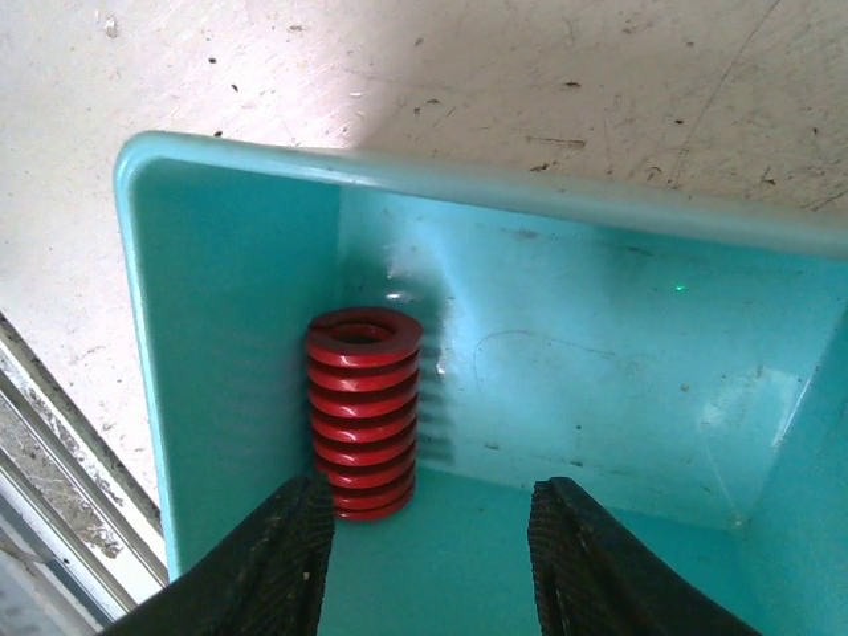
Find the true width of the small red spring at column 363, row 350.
26 mm or so.
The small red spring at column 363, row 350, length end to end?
57 mm or so.
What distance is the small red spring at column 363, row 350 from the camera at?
It's roughly 121 mm from the lens.
